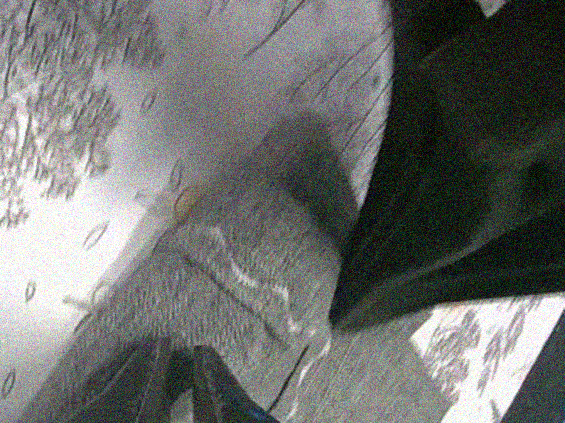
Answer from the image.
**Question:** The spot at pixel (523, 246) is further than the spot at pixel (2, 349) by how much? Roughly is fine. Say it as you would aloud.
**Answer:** twenty-seven millimetres

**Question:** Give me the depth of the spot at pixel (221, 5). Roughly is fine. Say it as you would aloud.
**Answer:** one hundred sixty-four millimetres

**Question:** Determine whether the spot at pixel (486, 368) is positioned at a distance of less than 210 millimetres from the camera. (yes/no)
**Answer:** no

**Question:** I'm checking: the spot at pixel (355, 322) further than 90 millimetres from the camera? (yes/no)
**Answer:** yes

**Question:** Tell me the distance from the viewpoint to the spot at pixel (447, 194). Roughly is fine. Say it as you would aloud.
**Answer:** one hundred thirty-one millimetres

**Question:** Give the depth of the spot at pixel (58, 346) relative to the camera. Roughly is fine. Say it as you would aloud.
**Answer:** one hundred forty-four millimetres

